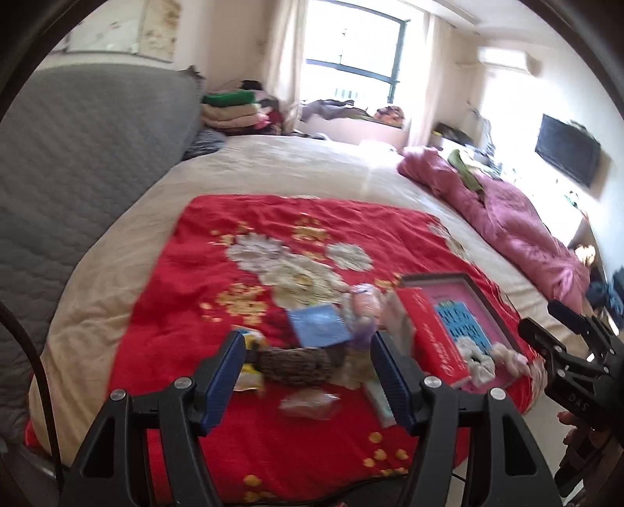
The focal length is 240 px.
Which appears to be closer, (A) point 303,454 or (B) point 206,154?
(A) point 303,454

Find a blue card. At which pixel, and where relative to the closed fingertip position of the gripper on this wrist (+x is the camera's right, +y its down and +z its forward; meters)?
[318,325], offset (0.013, 0.042, 0.208)

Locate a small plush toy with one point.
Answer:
(511, 357)

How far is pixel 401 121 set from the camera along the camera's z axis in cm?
261.4

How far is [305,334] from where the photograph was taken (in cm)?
32.2

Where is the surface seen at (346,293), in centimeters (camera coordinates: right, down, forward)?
(7.0, 4.0, 44.7)

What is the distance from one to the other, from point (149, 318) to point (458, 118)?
3.999 metres

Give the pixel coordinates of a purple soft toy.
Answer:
(365, 312)

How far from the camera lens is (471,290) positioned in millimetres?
512

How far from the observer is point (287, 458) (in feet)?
0.763

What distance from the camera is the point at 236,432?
0.248 meters

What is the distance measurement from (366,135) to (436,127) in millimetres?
1103

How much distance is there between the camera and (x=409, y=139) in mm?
2684

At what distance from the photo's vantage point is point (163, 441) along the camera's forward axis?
0.046 metres

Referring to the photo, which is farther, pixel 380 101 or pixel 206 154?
pixel 380 101

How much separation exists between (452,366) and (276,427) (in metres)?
0.253

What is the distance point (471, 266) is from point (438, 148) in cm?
292.9

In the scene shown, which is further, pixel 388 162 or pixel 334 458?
pixel 388 162

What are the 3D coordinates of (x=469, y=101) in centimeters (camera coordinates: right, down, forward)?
(230.4, -245.9, 219.0)

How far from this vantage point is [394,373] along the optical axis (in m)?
0.083
